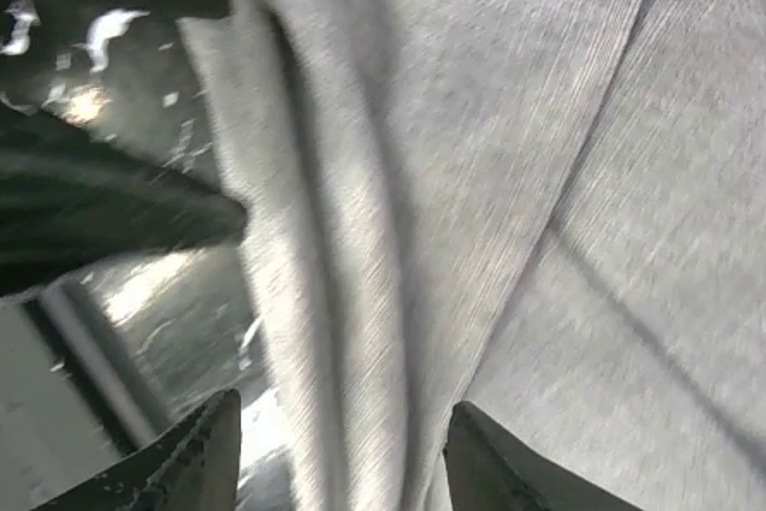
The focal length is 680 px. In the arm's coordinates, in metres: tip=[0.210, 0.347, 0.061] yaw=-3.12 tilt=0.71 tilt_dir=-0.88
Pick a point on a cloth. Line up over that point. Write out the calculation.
Cloth: pixel (553, 155)
Spot straight below the gripper: (396, 363)
Error right in the image: about 0.032 m
Error up in the image: about 0.052 m
Image right, in the arm's axes = (cos(yaw), sin(yaw)) = (cos(-3.12), sin(-3.12)) = (-1.000, -0.022)
Image up, in the arm's axes = (-sin(yaw), cos(yaw)) = (0.022, -1.000)
Move = error right * image right + error up * image up = 0.032 * (-1.000, -0.022) + 0.052 * (0.022, -1.000) = (-0.031, -0.053) m
New position = tip + move = (0.210, 0.347) + (-0.031, -0.053) = (0.179, 0.294) m
Distance to move = sqrt((-0.031)^2 + (-0.053)^2) = 0.061 m
Lined up before moving (within 0.02 m)? 0.061 >= 0.02, so no
